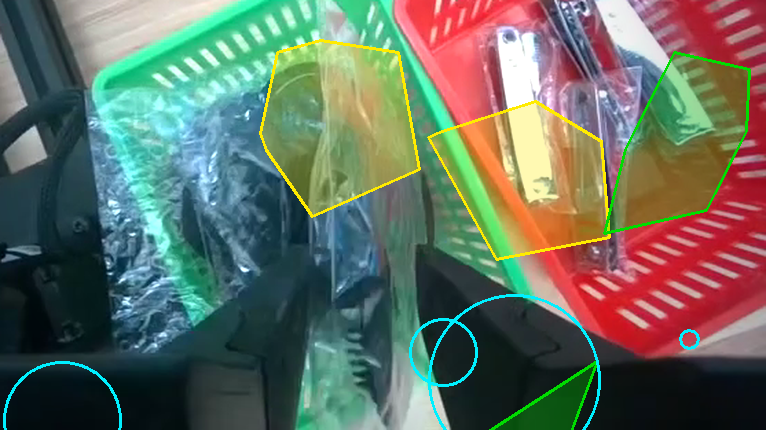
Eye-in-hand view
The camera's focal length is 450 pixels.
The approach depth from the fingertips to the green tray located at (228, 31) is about 7.4cm.
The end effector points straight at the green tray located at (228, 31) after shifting 4.6cm to the left and 5.4cm up.
